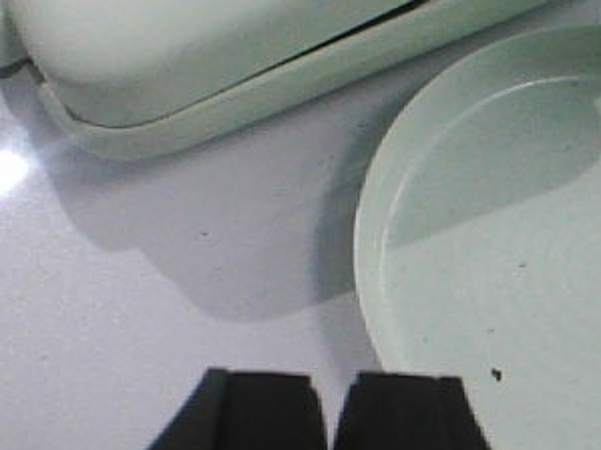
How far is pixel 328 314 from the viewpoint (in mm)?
349

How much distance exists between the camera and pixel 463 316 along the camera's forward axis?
34.2 centimetres

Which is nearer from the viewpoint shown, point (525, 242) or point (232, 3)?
point (232, 3)

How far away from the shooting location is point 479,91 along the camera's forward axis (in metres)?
0.369

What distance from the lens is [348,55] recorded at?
1.080 ft

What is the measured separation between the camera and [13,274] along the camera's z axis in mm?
359

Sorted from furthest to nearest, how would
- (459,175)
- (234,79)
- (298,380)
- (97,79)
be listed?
(459,175) > (234,79) > (97,79) > (298,380)

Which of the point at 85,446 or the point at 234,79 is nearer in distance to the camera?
the point at 234,79

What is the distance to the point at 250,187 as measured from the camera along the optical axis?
36.9 cm

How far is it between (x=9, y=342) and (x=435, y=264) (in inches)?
5.98

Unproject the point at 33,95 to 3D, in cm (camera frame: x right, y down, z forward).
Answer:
(-10.3, -5.0, 38.7)

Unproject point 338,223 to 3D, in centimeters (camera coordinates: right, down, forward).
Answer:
(1.4, 0.0, 36.3)

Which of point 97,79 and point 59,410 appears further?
point 59,410

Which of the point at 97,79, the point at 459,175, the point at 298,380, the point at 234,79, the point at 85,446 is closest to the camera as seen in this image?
the point at 298,380

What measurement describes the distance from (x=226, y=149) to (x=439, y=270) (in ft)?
0.307

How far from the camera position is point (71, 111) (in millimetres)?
315

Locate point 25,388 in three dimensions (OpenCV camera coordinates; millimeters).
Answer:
(-94, 56, 343)

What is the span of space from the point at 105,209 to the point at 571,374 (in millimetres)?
177

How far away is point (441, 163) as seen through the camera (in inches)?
14.30

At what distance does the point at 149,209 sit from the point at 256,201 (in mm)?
39

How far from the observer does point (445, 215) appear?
0.356 meters

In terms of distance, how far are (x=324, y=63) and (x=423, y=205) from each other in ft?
0.220

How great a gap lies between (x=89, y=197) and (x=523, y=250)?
160mm
